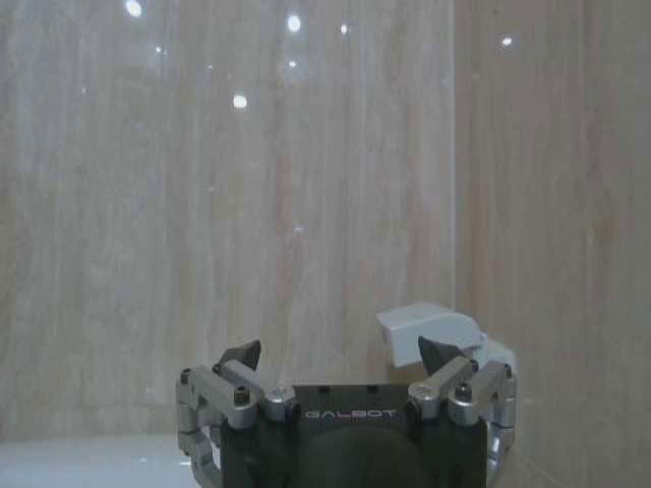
Looking at the point at [68, 398] and the point at [190, 395], the one further back is the point at [68, 398].
Looking at the point at [629, 219] and the point at [114, 317], the one further back is the point at [114, 317].
Looking at the point at [467, 259] and the point at [610, 318], the one further back is the point at [467, 259].
Between the point at [467, 259] and the point at [190, 395], the distance is 43 centimeters.
distance from the point at [68, 398] to the point at [610, 318] is roughly 63 centimeters
